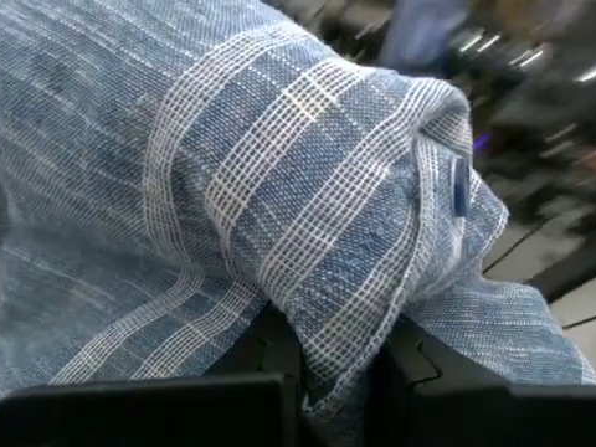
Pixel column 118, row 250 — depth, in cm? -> That's 10.7 centimeters.
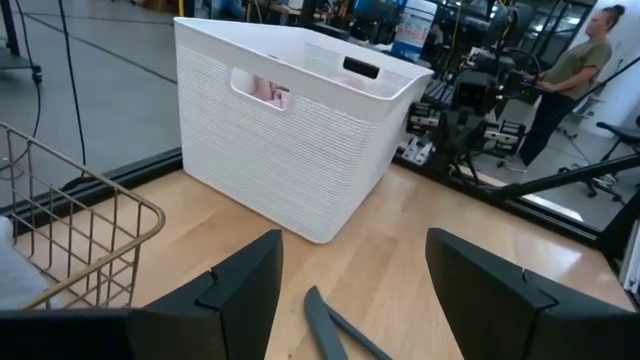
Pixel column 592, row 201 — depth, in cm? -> That's 324.1 centimeters.
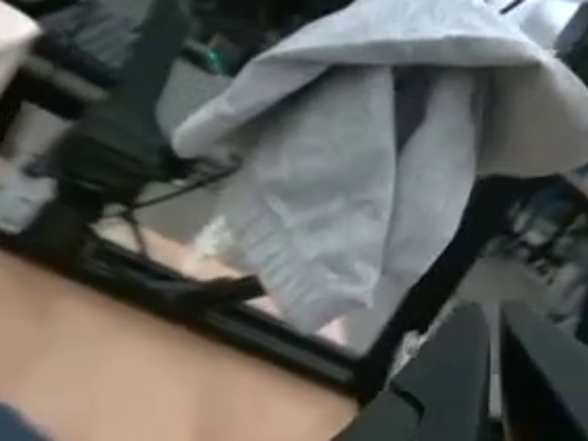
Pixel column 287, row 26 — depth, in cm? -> That's 35.0 centimeters.
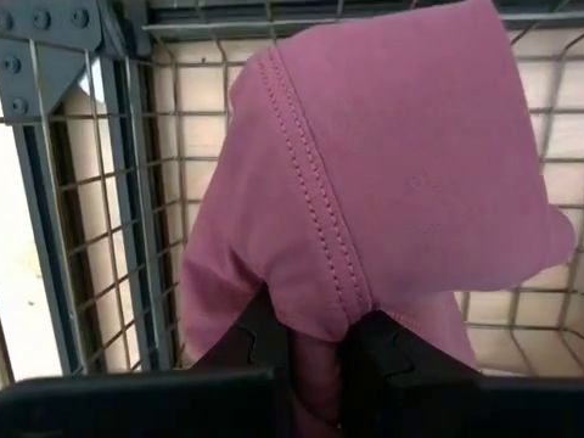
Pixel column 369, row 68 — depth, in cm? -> That's 8.4 centimeters.
